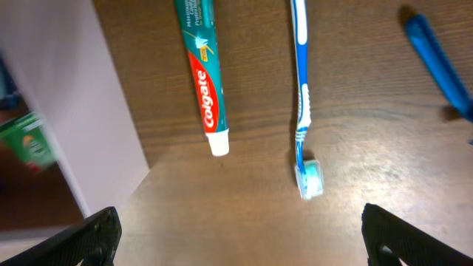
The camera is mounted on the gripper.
Prompt: Would choosing the blue-and-white plastic toothbrush at x=307, y=169 be an error if the request was for whichever of the blue-and-white plastic toothbrush at x=307, y=169 and the teal-and-red toothpaste tube at x=209, y=71 is further left in the image?
Response: yes

Prompt: If the blue-and-white plastic toothbrush at x=307, y=169 and the teal-and-red toothpaste tube at x=209, y=71 were packed into a tray keeping their left-to-right order from the photo, which end would the teal-and-red toothpaste tube at x=209, y=71 go in, left or right?
Response: left

